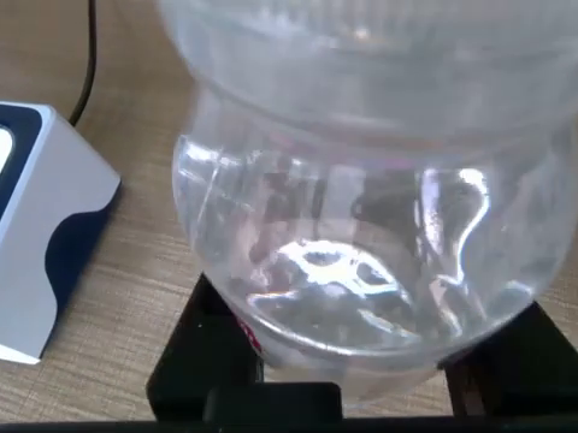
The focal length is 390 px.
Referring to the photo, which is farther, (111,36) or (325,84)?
(111,36)

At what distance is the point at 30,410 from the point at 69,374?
0.021 metres

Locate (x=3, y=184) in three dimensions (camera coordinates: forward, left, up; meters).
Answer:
(0.173, 0.124, 0.014)

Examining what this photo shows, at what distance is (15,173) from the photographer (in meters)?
0.174

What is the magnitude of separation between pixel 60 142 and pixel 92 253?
66mm

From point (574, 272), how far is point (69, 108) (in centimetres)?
32.9

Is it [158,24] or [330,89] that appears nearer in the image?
[330,89]

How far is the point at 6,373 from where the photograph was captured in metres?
0.199

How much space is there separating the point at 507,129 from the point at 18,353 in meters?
0.279

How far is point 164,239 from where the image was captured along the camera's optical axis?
0.738ft

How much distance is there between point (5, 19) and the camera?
0.341m

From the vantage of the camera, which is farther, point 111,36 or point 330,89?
point 111,36

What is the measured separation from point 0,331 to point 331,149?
18.2 centimetres

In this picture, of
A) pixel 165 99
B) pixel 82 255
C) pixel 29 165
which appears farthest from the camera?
pixel 165 99

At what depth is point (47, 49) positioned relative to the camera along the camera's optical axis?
314 mm

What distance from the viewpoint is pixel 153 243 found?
0.224 m

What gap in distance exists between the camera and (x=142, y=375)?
0.627 feet

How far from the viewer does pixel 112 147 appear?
25.8 cm

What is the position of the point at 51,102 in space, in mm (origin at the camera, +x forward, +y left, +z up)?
(283, 169, 81)

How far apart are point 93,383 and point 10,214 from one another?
0.289 feet

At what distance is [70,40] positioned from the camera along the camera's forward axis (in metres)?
0.319

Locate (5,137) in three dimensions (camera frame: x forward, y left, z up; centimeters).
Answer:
(18.5, 13.1, 3.7)

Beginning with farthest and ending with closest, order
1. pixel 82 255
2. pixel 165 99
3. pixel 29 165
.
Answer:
pixel 165 99 → pixel 82 255 → pixel 29 165
